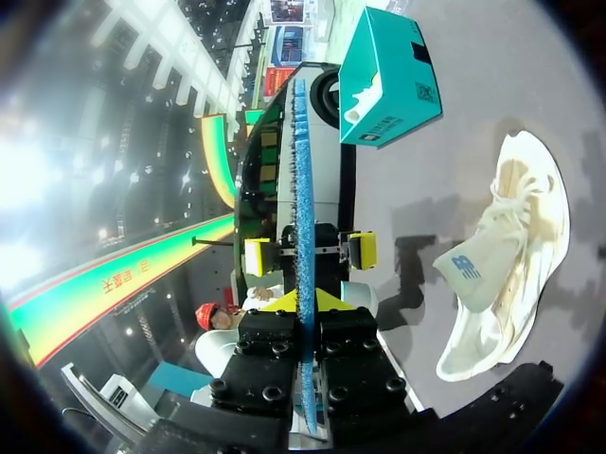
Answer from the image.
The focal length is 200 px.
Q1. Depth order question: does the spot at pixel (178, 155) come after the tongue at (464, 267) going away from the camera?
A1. Yep

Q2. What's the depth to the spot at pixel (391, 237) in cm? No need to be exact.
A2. Around 55 cm

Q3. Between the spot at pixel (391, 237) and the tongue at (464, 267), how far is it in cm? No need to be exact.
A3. Around 46 cm

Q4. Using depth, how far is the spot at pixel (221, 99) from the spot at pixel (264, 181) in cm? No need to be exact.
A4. Around 537 cm

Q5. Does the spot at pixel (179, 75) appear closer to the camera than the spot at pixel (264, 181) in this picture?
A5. Nope

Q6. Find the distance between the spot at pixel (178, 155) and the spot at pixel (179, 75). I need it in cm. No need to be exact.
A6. Around 261 cm

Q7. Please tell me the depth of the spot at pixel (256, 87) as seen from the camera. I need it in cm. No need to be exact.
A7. Around 554 cm

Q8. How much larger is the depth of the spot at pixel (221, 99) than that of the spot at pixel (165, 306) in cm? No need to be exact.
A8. Around 164 cm

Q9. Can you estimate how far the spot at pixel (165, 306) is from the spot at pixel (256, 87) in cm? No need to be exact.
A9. Around 734 cm

